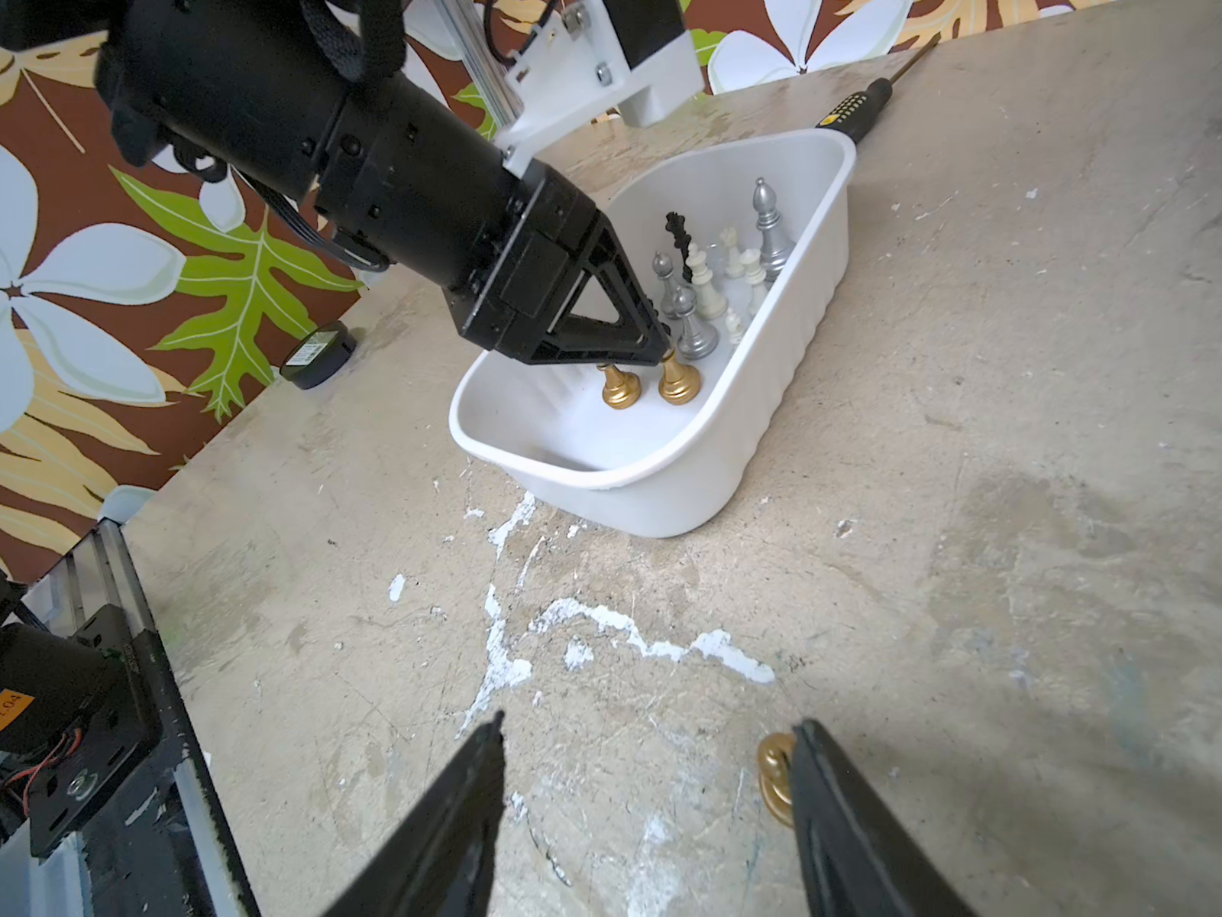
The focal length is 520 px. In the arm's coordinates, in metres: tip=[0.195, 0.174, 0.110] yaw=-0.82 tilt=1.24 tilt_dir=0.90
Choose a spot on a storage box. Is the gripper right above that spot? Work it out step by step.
Storage box: at (741, 449)
Spot straight below the gripper: (773, 845)
Error right in the image ≈ 0.013 m (as if seen from straight overhead; perspective puts the point's pixel left of the landing spot)
Error up in the image ≈ 0.136 m
Image right, in the arm's axes = (cos(yaw), sin(yaw)) = (cos(-0.82), sin(-0.82)) = (0.682, -0.731)
Image up, in the arm's axes = (-sin(yaw), cos(yaw)) = (0.731, 0.682)
Move = error right × image right + error up × image up = 0.013 × (0.682, -0.731) + 0.136 × (0.731, 0.682) = (0.108, 0.083) m
Target = tip + move = (0.195, 0.174) + (0.108, 0.083) = (0.303, 0.257) m
Length of the move = √(0.108² + 0.083²) = 0.136 m
Lined up (within 0.02 m)? 0.136 ≥ 0.02, so no
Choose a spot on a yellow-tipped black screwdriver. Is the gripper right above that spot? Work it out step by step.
Yellow-tipped black screwdriver: at (858, 105)
Spot straight below the gripper: (773, 845)
Error right in the image ≈ 0.138 m
Error up in the image ≈ 0.412 m
Image right, in the arm's axes = (cos(yaw), sin(yaw)) = (cos(-0.82), sin(-0.82)) = (0.682, -0.731)
Image up, in the arm's axes = (-sin(yaw), cos(yaw)) = (0.731, 0.682)
Move = error right × image right + error up × image up = 0.138 × (0.682, -0.731) + 0.412 × (0.731, 0.682) = (0.395, 0.180) m
Target = tip + move = (0.195, 0.174) + (0.395, 0.180) = (0.590, 0.354) m
Length of the move = √(0.395² + 0.180²) = 0.434 m
Lined up (within 0.02 m)? 0.434 ≥ 0.02, so no
